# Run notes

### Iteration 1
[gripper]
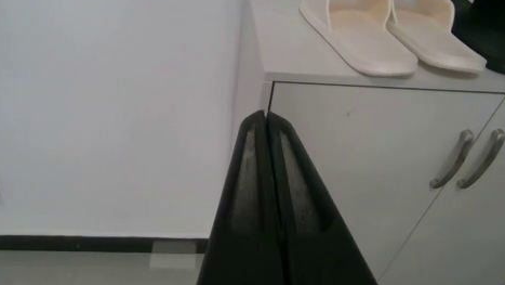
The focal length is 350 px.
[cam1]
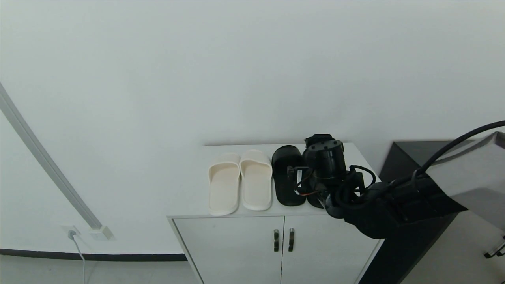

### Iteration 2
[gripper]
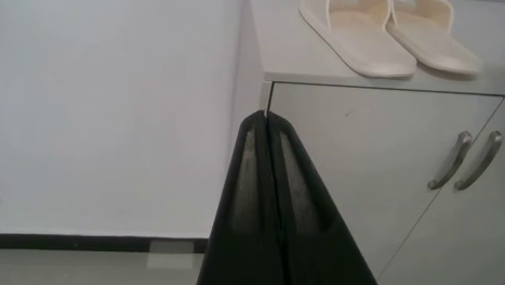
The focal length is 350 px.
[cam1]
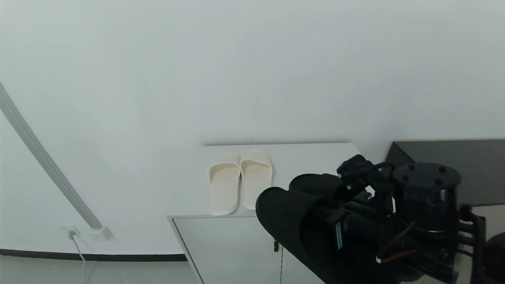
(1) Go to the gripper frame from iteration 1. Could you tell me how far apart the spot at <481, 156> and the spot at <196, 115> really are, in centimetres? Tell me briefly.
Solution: Approximately 50.2cm.
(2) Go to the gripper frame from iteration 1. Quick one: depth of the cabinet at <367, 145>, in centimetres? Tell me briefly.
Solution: The depth is 43.2cm.
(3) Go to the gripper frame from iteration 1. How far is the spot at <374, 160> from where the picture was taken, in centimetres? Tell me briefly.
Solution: 45.0cm, roughly.
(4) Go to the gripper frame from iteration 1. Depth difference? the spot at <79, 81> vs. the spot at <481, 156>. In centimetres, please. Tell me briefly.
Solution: I'd say 19.9cm.
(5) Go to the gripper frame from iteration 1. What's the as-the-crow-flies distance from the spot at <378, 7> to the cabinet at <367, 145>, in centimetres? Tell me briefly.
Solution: Straight line: 17.3cm.
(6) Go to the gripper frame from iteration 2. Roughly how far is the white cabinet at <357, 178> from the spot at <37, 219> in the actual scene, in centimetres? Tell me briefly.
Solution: Around 85.2cm, point to point.
